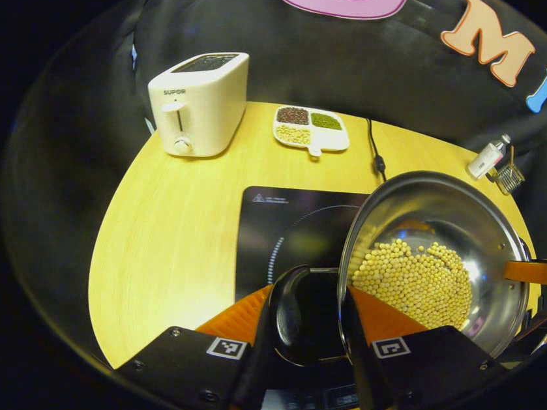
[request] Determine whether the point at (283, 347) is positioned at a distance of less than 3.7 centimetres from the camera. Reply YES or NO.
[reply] NO
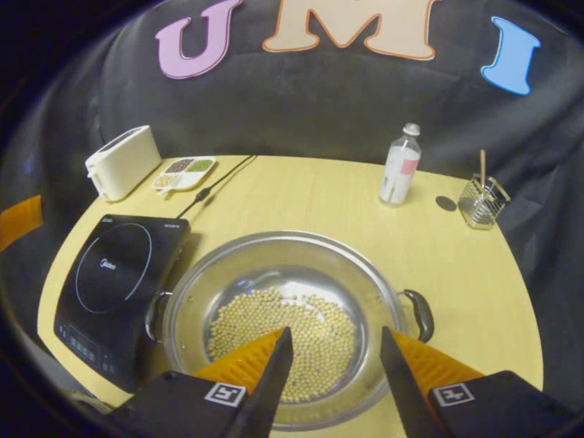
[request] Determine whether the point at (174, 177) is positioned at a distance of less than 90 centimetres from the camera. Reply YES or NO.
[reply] YES
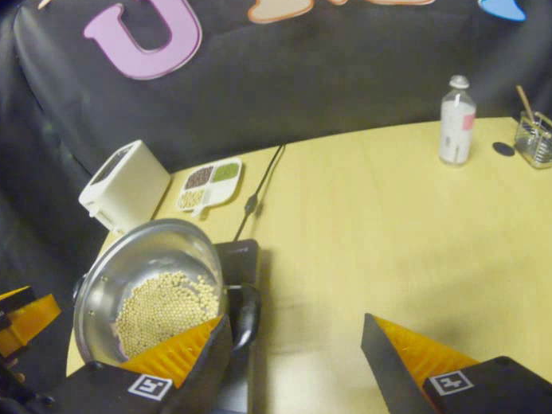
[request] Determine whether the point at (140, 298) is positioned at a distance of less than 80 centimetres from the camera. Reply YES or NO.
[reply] YES
